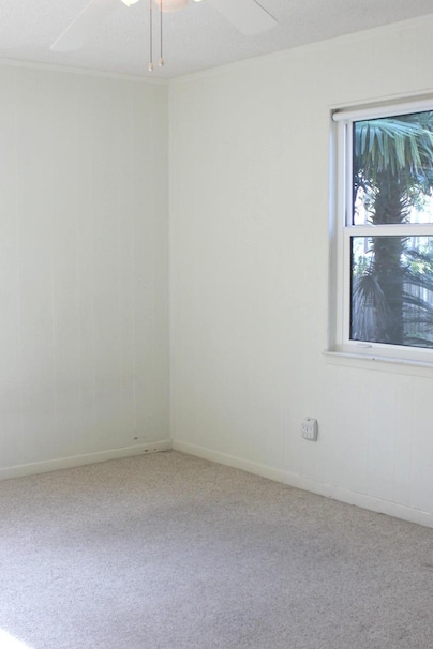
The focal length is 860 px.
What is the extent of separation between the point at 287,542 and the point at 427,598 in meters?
0.76

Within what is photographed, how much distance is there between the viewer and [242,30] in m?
2.84

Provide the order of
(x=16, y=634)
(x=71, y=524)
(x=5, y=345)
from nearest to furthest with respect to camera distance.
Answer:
(x=16, y=634) → (x=71, y=524) → (x=5, y=345)

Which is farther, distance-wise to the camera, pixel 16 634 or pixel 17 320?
pixel 17 320

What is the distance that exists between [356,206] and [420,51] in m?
0.81

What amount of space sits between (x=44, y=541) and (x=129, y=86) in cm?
277

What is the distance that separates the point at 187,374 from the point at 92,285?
2.71 feet

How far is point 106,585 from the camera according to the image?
334 centimetres

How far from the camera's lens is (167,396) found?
5.51m

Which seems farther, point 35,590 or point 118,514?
point 118,514

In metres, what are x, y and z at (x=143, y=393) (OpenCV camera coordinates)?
(-0.46, 0.43, 5.38)

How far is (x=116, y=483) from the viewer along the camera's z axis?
15.5ft

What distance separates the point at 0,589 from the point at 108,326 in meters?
2.17

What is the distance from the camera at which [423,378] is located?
158 inches

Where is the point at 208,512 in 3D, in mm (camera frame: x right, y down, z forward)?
(-40, 928, 4233)

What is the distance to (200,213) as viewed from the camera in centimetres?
520

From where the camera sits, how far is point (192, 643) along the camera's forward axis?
2856 millimetres

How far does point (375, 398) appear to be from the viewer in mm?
4247

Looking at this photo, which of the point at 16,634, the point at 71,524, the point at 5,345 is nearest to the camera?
the point at 16,634

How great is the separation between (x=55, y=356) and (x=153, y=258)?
2.96 ft

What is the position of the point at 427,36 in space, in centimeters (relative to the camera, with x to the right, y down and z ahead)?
(94, -129, 389)

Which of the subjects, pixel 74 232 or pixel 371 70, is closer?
pixel 371 70

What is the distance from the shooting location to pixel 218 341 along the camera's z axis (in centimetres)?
515
